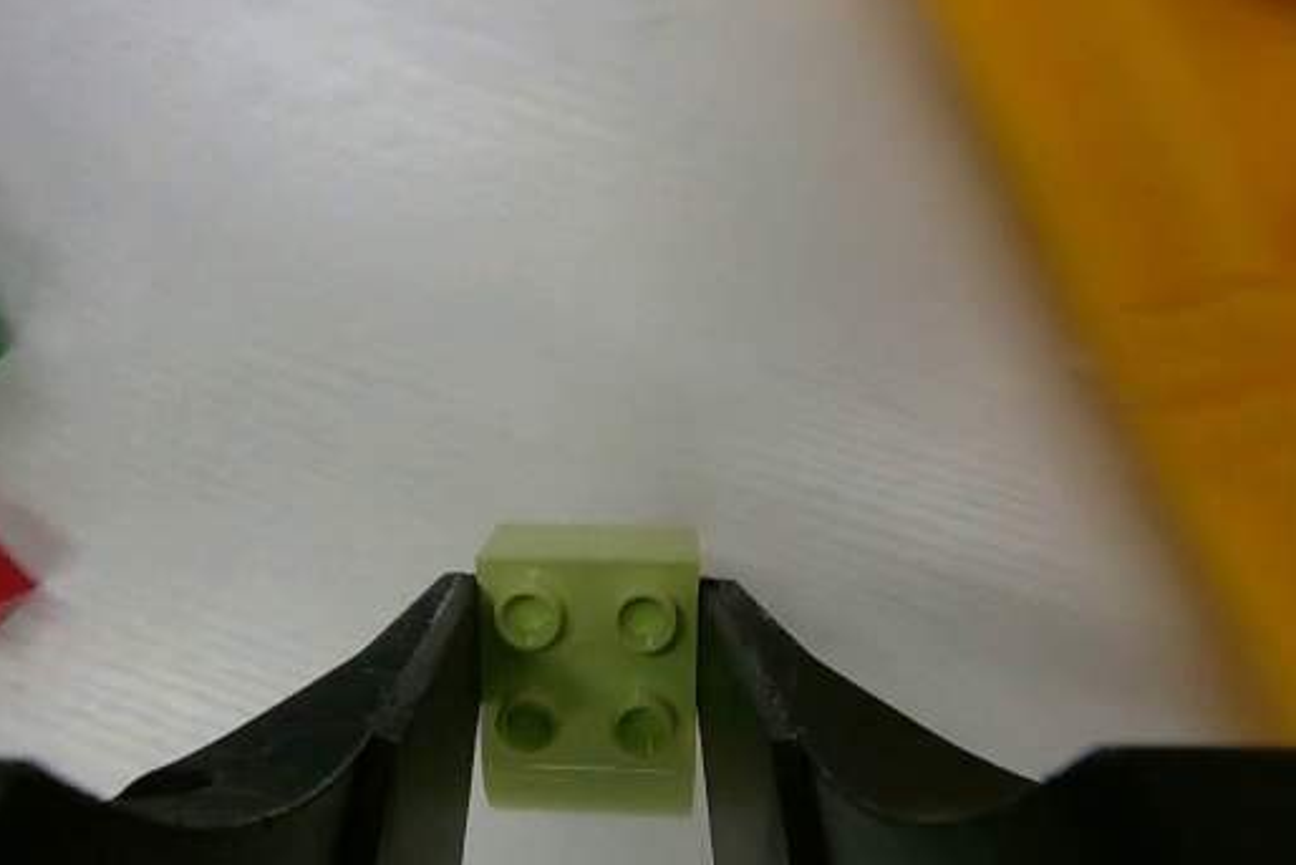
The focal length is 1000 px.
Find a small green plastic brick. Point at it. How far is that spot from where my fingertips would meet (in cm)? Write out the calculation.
Where the fingertips would meet: at (586, 599), depth ~ 14.9 cm
Small green plastic brick: at (586, 603), depth ~ 13.9 cm
Forward = object depth - fingertip depth = 13.9 - 14.9 = -1.0 cm
Right of the fingertips ~ 0.0 cm
Down from the fingertips ~ -0.1 cm
Straight-line distance = sqrt(forward**2 + right**2 + down**2) = sqrt((-1.0)**2 + 0.0**2 + (-0.1)**2) = 1.0 cm
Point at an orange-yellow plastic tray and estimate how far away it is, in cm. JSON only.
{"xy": [1191, 87], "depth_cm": 14.4}
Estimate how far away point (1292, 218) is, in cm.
15.7
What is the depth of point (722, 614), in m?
0.125
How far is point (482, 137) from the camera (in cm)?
18.6
